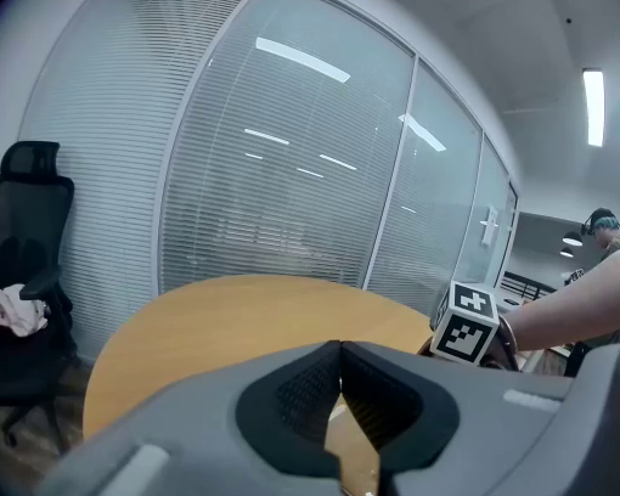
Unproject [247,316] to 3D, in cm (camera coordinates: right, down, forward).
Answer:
(-17.1, 18.2, 47.2)

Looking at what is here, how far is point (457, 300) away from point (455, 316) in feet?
0.075

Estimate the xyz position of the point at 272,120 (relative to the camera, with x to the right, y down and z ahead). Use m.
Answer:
(-0.180, -0.565, 0.733)

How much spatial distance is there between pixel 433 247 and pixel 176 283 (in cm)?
164.7

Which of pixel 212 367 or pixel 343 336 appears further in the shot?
pixel 343 336

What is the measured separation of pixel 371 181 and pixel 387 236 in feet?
1.126

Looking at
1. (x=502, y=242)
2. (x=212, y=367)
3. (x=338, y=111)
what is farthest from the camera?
(x=502, y=242)

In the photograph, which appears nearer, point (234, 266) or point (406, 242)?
point (234, 266)

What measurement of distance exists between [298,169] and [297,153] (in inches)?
2.91

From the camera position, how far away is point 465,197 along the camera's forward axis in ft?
4.131

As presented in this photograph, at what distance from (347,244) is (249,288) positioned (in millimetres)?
563

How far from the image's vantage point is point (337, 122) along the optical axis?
0.814m

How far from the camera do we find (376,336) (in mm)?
474

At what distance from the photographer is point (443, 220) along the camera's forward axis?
120.9 centimetres

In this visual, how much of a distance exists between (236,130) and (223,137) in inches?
2.53

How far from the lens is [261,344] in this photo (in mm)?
377

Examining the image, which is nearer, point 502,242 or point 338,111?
point 338,111

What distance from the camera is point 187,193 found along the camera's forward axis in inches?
27.85

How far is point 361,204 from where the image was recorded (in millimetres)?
961

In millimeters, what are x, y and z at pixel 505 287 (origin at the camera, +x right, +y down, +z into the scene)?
(3602, 746, 2248)

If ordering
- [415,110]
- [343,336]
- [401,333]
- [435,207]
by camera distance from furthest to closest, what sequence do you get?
[435,207], [415,110], [401,333], [343,336]

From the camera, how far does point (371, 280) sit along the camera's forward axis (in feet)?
3.548

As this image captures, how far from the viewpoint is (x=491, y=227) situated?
160.0 cm
